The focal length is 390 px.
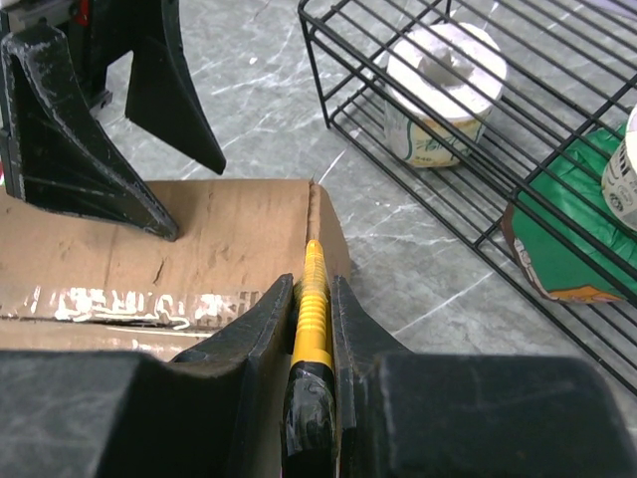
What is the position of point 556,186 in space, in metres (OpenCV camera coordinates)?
(0.166, -0.036, 0.278)

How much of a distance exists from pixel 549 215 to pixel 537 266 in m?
0.071

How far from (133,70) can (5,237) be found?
0.459 feet

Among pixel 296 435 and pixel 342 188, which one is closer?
pixel 296 435

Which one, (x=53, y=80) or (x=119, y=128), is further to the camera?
(x=119, y=128)

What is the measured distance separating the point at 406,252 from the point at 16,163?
1.057ft

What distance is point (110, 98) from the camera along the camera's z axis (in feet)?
0.875

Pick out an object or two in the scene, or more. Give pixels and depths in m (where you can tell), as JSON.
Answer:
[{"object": "utility knife", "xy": [312, 319], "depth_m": 0.110}, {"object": "green packet", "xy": [570, 236]}]

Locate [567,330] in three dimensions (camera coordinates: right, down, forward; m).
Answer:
(0.222, 0.085, 0.354)

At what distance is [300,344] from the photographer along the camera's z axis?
0.099 meters

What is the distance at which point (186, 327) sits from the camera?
22.2 centimetres

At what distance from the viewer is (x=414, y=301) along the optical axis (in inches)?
15.29

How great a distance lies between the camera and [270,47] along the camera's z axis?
0.507 meters

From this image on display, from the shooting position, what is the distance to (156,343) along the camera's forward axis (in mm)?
221

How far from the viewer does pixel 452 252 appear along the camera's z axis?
39.6 centimetres

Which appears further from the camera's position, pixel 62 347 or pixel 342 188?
pixel 342 188

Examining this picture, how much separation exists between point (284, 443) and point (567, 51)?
52.5 centimetres

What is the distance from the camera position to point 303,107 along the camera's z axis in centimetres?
47.3
